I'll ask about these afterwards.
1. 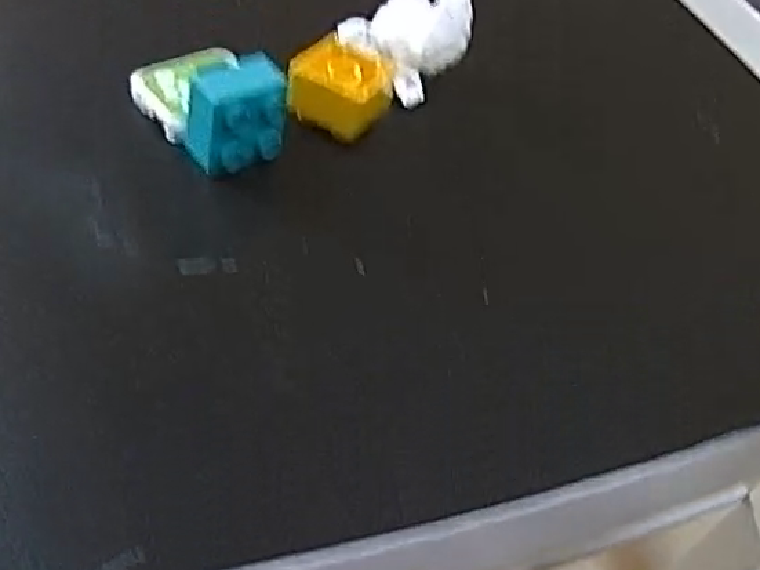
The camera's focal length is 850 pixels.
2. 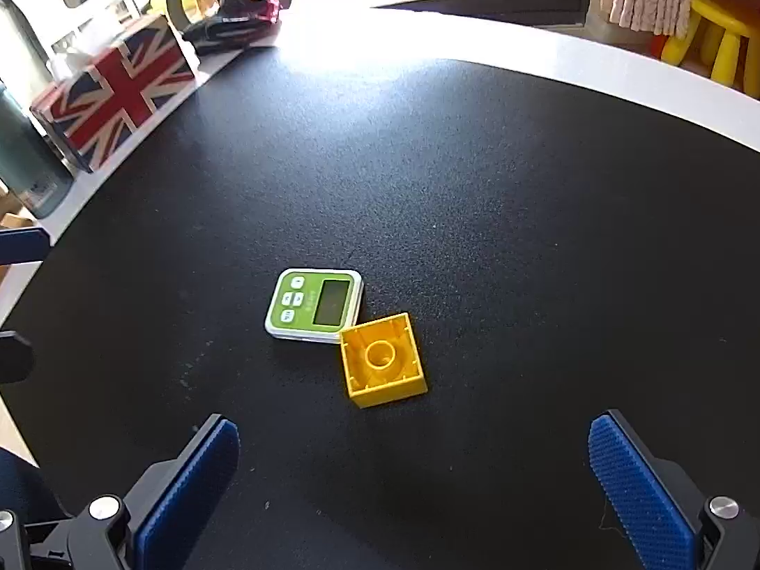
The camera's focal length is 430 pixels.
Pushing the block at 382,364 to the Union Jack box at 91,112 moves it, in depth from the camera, farther
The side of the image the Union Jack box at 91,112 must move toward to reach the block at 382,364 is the right.
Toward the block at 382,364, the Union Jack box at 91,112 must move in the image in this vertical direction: down.
